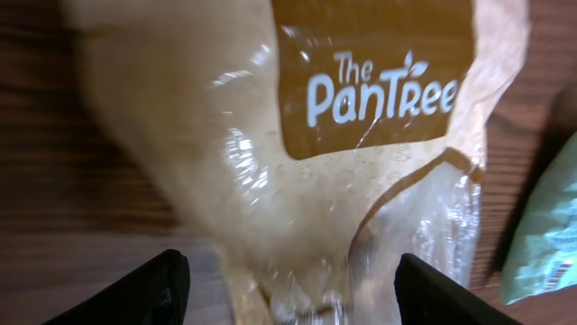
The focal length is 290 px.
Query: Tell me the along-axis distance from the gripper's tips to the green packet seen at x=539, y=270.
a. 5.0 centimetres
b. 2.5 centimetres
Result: a
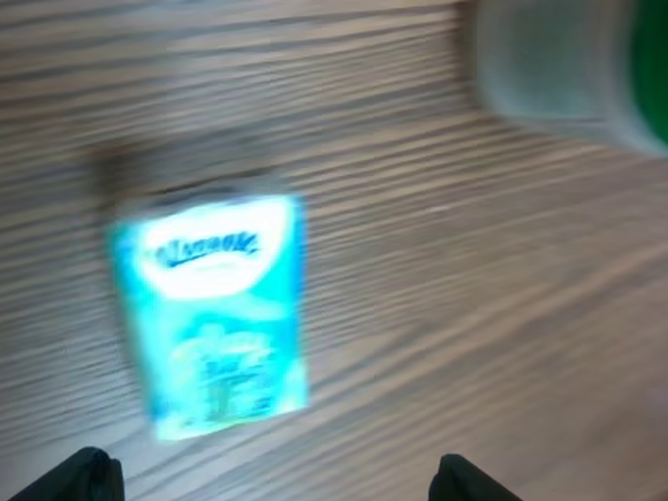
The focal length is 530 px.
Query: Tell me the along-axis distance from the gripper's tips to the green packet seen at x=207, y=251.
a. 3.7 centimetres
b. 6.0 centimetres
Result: b
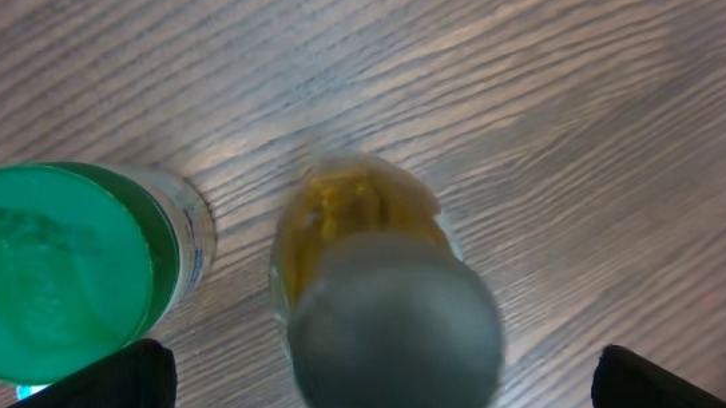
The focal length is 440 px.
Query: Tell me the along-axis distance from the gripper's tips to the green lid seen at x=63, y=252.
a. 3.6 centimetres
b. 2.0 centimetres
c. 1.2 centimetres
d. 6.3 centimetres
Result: a
